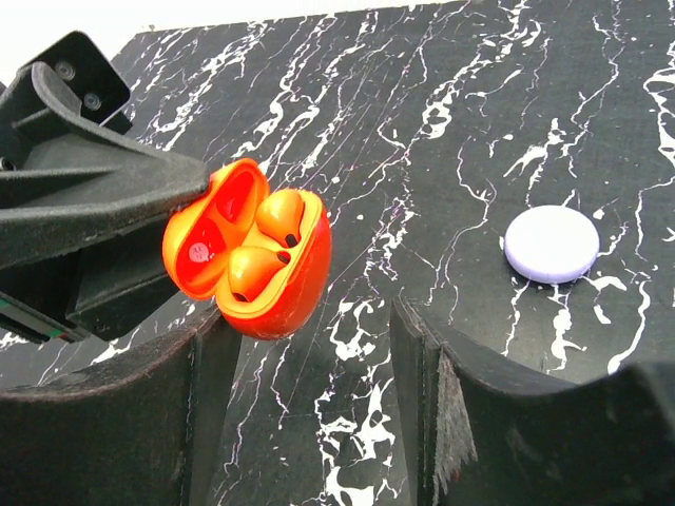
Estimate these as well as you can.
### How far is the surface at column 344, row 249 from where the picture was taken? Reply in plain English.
Roughly 30.1 cm.

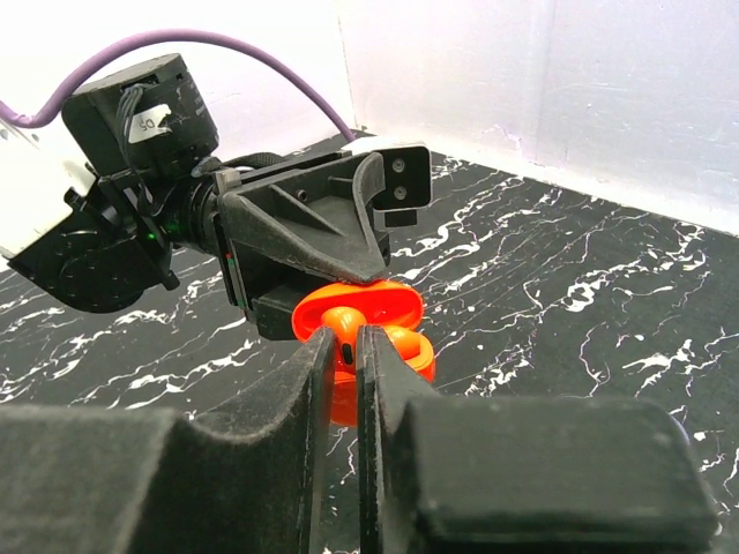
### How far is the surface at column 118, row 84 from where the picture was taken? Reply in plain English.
Roughly 22.9 cm.

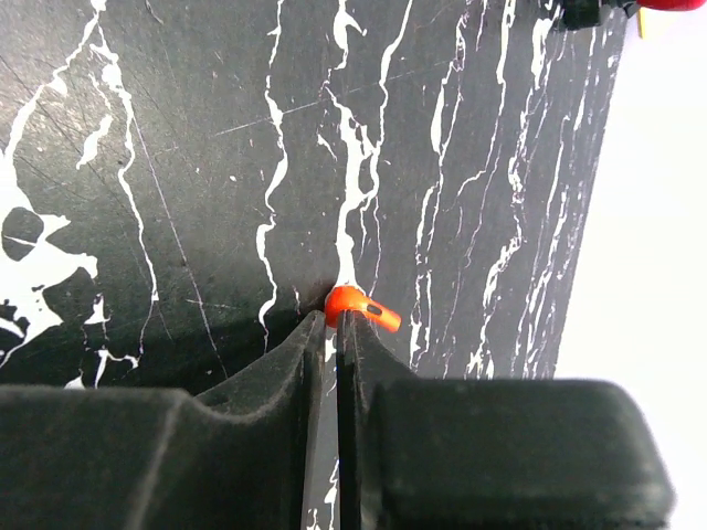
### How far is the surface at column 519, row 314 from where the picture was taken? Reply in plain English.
Roughly 34.2 cm.

